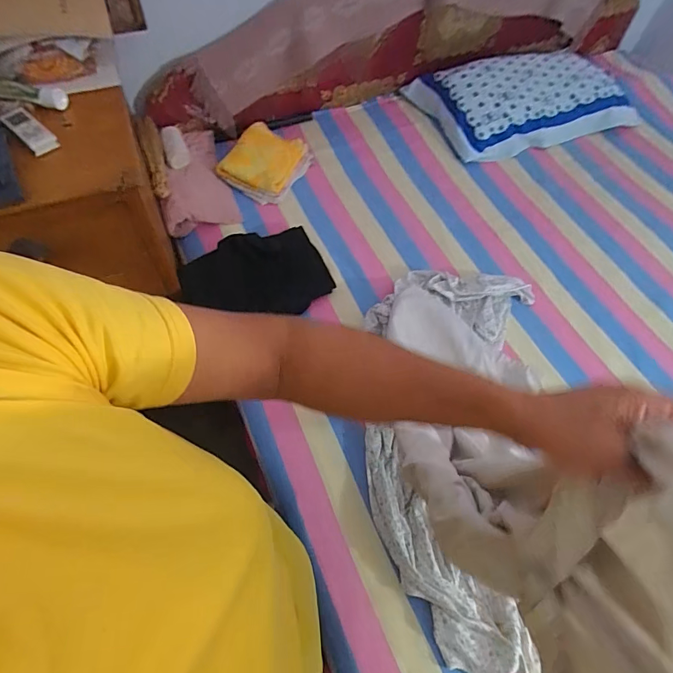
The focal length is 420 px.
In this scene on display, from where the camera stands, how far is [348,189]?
3.917 ft

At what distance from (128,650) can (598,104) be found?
1573 millimetres

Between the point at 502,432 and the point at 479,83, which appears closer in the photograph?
the point at 502,432

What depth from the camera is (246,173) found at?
1.045m

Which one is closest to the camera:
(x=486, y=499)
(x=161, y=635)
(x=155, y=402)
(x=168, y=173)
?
(x=161, y=635)

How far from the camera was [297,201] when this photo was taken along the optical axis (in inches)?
42.22

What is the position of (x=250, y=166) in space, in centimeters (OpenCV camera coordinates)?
(-21.5, -41.9, 104.9)

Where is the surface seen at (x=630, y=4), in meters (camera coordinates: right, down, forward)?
(0.883, -1.003, 1.352)

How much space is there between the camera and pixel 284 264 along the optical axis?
37.52 inches

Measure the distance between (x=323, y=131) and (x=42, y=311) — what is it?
3.842 feet

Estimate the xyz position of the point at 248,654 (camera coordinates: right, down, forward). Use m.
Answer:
(-0.045, 0.160, 0.205)

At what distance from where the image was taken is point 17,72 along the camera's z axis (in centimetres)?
72.6

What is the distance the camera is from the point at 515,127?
3.959 ft

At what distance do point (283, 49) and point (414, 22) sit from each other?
36.6 centimetres

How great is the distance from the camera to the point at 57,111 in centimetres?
73.0

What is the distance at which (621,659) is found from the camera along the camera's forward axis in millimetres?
256

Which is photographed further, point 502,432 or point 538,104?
point 538,104

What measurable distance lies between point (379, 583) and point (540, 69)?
4.439ft

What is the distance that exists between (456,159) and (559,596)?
1.155 m

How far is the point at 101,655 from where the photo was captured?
15.0 cm

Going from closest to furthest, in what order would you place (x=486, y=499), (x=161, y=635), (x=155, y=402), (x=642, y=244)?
(x=161, y=635) → (x=155, y=402) → (x=486, y=499) → (x=642, y=244)

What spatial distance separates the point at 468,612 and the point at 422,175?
1.065 meters
